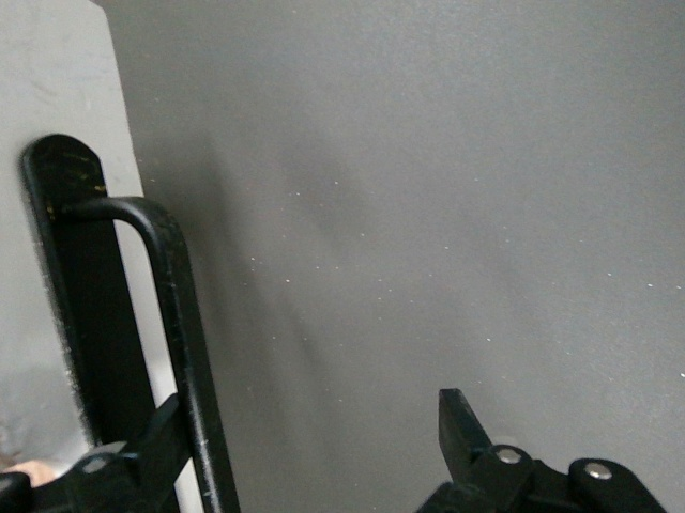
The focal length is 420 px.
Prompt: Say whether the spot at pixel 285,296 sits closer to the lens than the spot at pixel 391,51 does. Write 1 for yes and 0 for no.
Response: 0

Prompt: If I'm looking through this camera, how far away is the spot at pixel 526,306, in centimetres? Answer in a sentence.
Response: In camera coordinates, the spot at pixel 526,306 has a depth of 26.3 cm.

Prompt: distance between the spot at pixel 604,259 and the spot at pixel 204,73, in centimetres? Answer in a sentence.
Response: The spot at pixel 204,73 lies at a distance from the spot at pixel 604,259 of about 28.0 cm.

